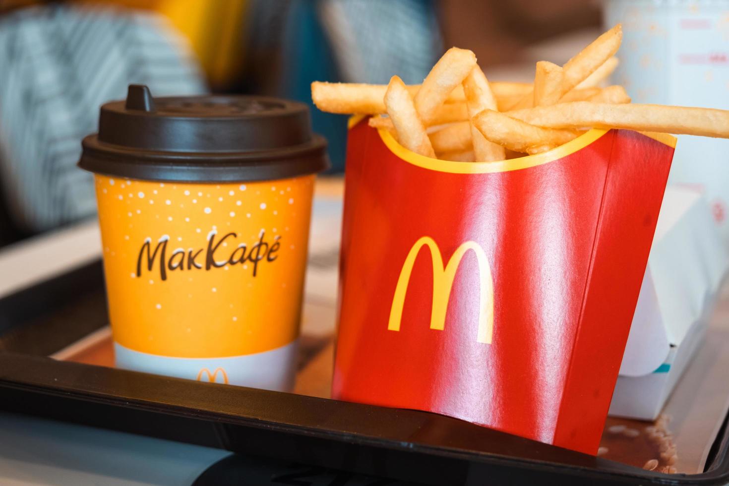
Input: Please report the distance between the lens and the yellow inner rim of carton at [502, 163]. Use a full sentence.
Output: Along the camera's viewing axis, the yellow inner rim of carton at [502, 163] is 34.9 cm out.
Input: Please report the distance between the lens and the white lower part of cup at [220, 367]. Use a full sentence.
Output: Along the camera's viewing axis, the white lower part of cup at [220, 367] is 41.1 cm out.
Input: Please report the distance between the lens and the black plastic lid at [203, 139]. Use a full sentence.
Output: Along the camera's viewing axis, the black plastic lid at [203, 139] is 38.8 cm out.
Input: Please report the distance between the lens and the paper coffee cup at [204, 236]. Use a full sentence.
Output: Along the camera's viewing axis, the paper coffee cup at [204, 236] is 39.4 cm out.
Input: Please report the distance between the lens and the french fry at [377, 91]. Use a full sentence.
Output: Along the camera's viewing axis, the french fry at [377, 91] is 38.2 cm out.
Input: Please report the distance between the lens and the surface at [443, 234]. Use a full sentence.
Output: Along the camera's viewing axis, the surface at [443, 234] is 35.9 cm out.
